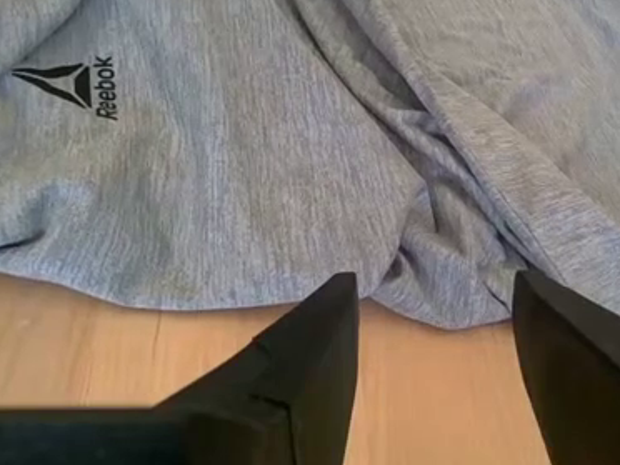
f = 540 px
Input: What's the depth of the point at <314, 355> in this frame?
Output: It's roughly 7.1 centimeters from the lens.
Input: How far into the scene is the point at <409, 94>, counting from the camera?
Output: The depth is 26.5 centimeters.
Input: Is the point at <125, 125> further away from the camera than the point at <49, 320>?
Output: Yes
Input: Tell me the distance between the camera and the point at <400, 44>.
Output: About 26.6 centimeters.
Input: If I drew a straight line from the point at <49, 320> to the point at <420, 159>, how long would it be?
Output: My estimate is 16.4 centimeters.
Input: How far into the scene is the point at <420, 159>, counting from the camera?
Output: 25.4 centimeters, roughly.
